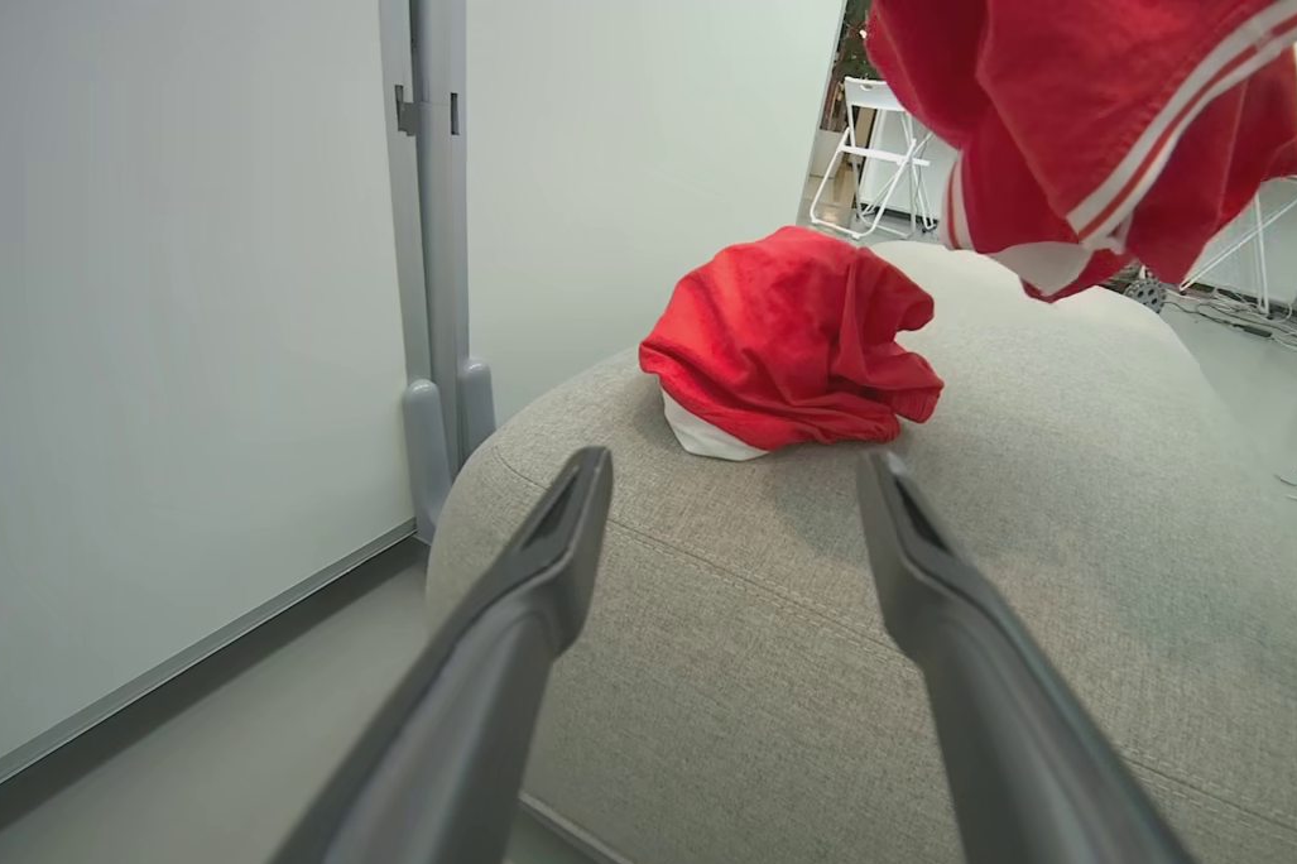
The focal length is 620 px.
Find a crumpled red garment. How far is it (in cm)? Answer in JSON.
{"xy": [792, 341], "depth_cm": 31.9}
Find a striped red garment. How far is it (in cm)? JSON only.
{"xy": [1082, 113], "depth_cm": 20.6}
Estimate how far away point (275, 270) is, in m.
0.447
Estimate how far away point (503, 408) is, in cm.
72.6
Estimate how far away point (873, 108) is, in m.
2.940
